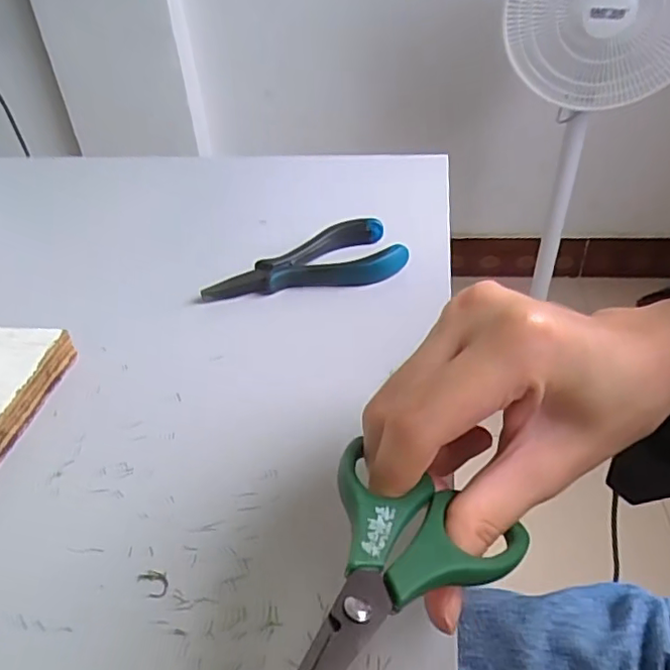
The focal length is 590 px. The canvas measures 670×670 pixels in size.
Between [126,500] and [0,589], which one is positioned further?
[126,500]

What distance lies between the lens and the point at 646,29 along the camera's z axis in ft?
3.164

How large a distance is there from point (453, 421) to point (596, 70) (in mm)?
1078

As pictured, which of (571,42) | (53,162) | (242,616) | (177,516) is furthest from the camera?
(571,42)

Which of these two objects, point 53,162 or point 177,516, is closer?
point 177,516

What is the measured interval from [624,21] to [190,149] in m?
1.060

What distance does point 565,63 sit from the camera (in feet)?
3.419

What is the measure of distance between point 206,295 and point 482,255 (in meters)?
1.543

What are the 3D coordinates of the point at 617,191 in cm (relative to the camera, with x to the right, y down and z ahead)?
(73.8, -37.6, 154.4)

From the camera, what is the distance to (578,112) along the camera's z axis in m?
1.120

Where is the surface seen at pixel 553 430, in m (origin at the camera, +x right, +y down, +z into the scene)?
(0.067, 0.029, 0.182)

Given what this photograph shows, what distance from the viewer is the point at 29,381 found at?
277mm

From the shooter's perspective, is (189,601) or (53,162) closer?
(189,601)

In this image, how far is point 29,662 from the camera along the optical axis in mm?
197

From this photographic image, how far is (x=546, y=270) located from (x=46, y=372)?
1407 millimetres

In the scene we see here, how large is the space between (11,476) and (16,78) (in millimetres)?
1284

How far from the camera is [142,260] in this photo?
63.0cm

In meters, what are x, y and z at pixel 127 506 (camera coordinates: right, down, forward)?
(-0.085, 0.070, 0.241)

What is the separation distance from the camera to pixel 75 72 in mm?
1468

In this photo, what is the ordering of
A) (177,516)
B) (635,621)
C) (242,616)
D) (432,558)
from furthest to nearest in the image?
1. (635,621)
2. (177,516)
3. (242,616)
4. (432,558)

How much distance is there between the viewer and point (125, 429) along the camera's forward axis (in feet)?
0.902

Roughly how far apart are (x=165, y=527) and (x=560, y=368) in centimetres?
16.1

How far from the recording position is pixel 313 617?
0.666 ft
